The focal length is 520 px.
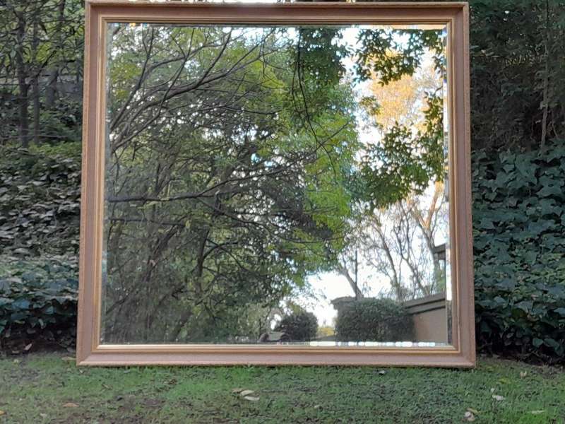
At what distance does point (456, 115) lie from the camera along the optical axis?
2.94m

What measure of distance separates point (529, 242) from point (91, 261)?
293cm

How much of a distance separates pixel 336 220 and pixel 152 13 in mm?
1627

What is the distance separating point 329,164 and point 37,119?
2891 millimetres

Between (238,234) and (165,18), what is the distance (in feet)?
4.39

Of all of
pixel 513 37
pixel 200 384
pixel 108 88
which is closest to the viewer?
pixel 200 384

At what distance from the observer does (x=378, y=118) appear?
309 centimetres

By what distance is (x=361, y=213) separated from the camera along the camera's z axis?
10.0 ft

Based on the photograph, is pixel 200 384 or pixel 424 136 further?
pixel 424 136

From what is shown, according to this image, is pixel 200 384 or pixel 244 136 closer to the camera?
pixel 200 384

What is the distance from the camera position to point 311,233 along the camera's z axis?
306 centimetres

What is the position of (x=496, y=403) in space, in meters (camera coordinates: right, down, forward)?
(1.00, 0.89, 2.40)

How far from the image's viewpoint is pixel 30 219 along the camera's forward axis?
12.8 ft

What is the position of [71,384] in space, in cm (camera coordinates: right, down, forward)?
(-105, 86, 256)

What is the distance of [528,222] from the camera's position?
12.4 feet

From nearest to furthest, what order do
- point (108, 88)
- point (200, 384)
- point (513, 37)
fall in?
point (200, 384) < point (108, 88) < point (513, 37)

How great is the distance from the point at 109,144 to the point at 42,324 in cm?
113

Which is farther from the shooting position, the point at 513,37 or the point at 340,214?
the point at 513,37

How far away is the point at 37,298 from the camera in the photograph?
3055 millimetres

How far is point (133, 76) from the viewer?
3088 millimetres

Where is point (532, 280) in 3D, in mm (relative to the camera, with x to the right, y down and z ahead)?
(1560, 425, 3211)

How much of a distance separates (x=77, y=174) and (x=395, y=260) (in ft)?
8.75

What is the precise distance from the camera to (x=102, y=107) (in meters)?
2.97
